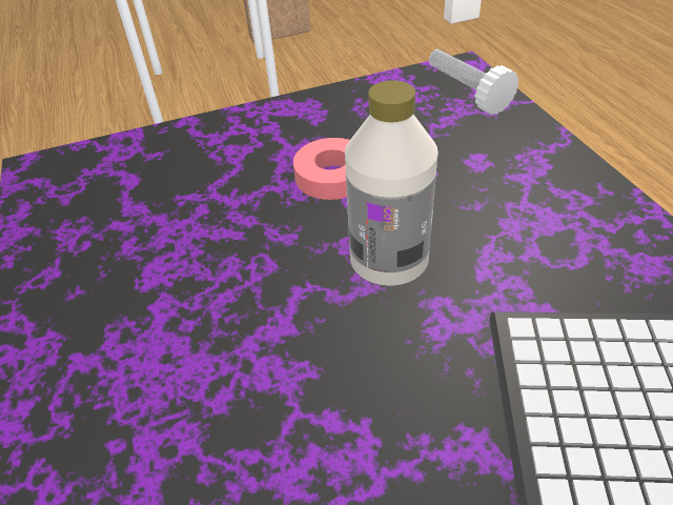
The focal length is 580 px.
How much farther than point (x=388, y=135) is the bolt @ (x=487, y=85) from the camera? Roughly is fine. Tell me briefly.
Just about 8 in.
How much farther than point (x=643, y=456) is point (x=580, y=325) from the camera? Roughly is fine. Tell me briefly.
Just about 3 in.
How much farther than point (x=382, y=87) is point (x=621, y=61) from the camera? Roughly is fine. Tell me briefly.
Just about 64 in.
